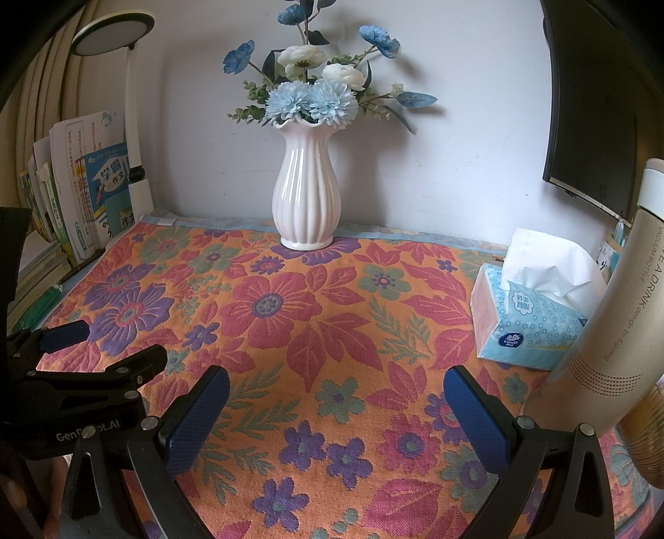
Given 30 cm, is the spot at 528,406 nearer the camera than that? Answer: yes
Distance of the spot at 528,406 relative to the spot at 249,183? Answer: Close to 49 cm.
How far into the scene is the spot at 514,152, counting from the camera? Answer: About 30 cm from the camera.
